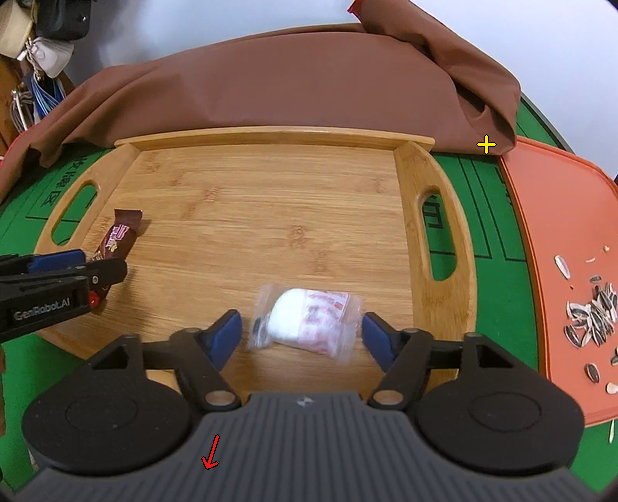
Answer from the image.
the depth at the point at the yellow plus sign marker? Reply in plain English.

The distance between the lens and the point at the yellow plus sign marker is 26.5 cm.

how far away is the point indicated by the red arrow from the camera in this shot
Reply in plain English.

Looking through the camera, the point indicated by the red arrow is about 3.6 cm away.

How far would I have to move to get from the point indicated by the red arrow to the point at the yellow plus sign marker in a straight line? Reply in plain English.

The point indicated by the red arrow and the point at the yellow plus sign marker are 35.4 cm apart.

